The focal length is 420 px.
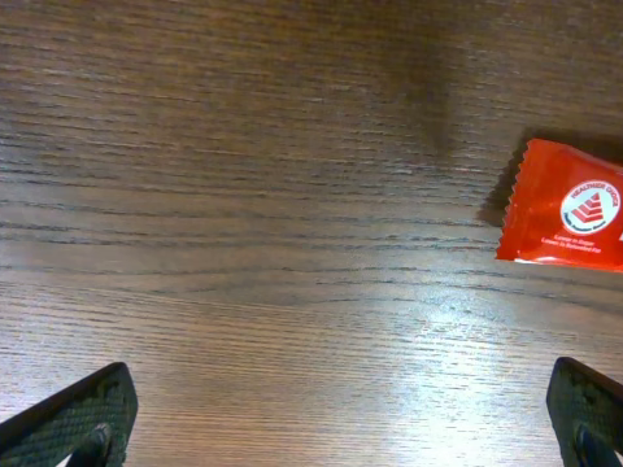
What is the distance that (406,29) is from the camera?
9.4 cm

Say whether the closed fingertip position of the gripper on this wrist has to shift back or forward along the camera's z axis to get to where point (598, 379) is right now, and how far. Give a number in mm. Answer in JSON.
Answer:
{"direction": "back", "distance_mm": 20}

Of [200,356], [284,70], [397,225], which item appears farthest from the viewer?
[200,356]

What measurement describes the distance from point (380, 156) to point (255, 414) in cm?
10.7

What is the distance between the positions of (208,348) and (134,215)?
5.1 cm

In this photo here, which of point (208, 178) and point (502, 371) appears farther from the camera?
point (502, 371)

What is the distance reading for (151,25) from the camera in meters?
0.09

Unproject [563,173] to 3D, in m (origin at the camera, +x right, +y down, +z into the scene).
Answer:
(0.066, -0.016, 0.104)

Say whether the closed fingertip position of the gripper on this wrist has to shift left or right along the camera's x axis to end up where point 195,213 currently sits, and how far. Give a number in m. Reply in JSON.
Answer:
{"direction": "left", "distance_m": 0.038}

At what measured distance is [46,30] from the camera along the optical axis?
0.311 ft

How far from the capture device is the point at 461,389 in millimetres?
154

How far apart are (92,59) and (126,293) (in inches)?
2.58

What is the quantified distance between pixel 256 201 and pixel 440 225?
52 mm

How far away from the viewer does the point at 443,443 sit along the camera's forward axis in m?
0.17

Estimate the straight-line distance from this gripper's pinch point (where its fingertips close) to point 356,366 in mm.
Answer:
54

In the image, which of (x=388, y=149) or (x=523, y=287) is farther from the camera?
(x=523, y=287)

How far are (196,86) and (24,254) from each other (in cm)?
7.0

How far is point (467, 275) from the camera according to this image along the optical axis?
0.420 ft

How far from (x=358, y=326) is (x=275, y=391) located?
0.135 feet

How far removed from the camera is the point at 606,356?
0.481 feet

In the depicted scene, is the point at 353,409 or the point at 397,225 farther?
the point at 353,409

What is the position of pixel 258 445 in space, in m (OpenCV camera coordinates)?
(-0.020, 0.084, 0.167)

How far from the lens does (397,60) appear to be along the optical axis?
3.83 inches

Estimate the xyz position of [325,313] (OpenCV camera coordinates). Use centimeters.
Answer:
(0.5, 2.5, 13.4)

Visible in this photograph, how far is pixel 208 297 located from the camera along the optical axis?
5.15 inches

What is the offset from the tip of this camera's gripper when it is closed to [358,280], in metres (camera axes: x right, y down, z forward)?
(0.008, -0.019, 0.033)

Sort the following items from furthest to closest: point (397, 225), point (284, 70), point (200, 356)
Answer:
point (200, 356), point (397, 225), point (284, 70)
